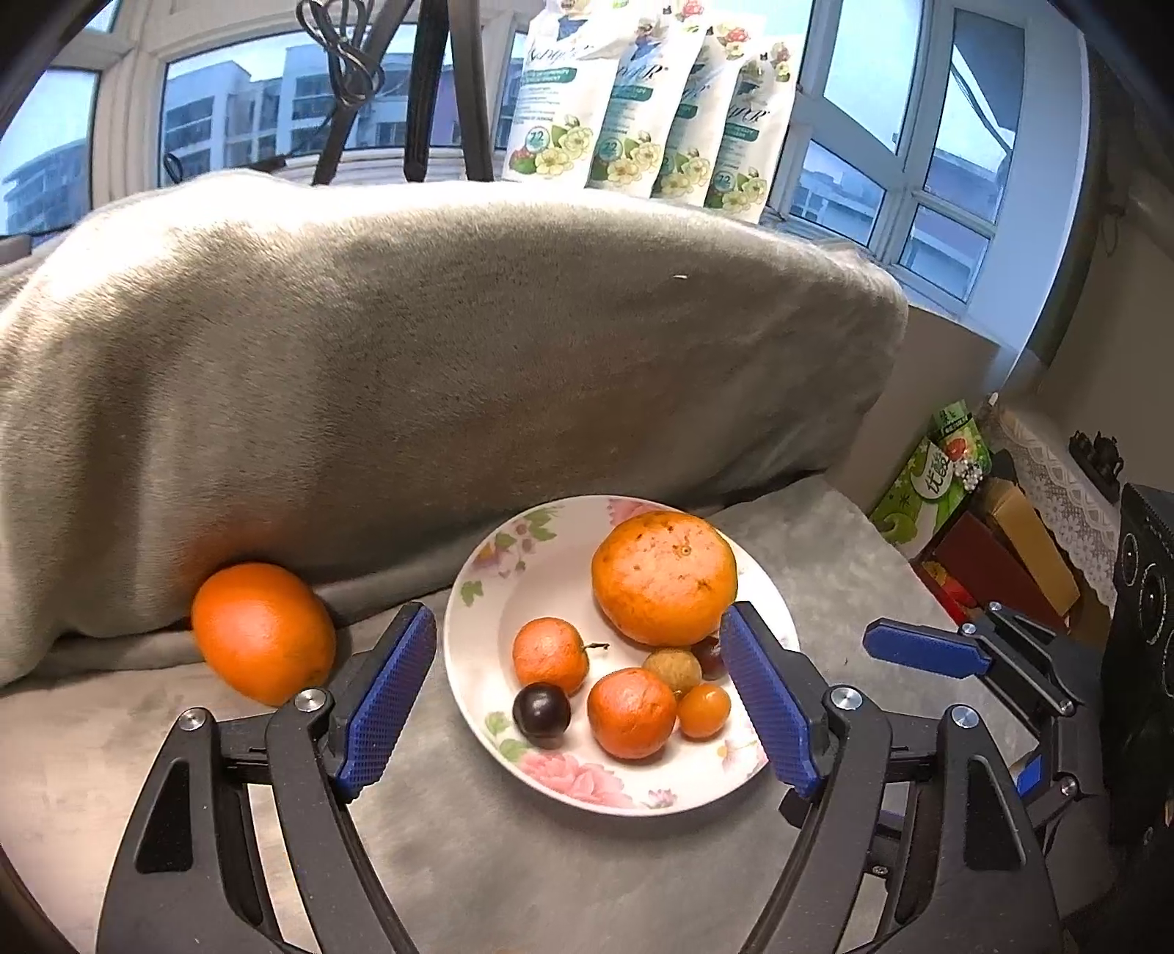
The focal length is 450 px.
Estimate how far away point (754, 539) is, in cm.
30.4
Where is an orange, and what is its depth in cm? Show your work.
Pixel: (662, 571)
Edge pixels: (592, 579), (737, 579)
Span in pixels = 737 − 592 = 145 px
Real span ≈ 7.0 cm
Depth = focal length × real span / span in pixels = 450 × 7.0 / 145 = 21.7 cm
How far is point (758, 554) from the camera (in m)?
0.293
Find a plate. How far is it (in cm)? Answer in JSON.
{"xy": [527, 571], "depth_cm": 23.6}
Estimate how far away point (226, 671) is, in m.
0.137
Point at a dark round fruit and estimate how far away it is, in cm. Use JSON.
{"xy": [540, 707], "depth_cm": 16.3}
